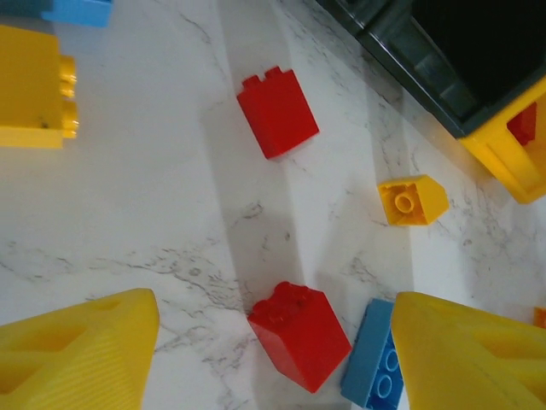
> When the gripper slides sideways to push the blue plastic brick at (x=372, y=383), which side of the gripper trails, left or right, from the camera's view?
Left.
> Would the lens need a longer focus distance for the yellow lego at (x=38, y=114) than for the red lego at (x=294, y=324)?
No.
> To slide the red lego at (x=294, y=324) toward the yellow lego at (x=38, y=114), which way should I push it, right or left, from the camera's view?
Left.
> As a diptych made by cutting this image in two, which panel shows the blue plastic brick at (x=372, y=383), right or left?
Right.
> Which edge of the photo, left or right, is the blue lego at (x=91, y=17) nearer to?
Left.
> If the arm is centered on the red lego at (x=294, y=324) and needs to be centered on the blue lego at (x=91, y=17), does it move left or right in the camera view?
Left.
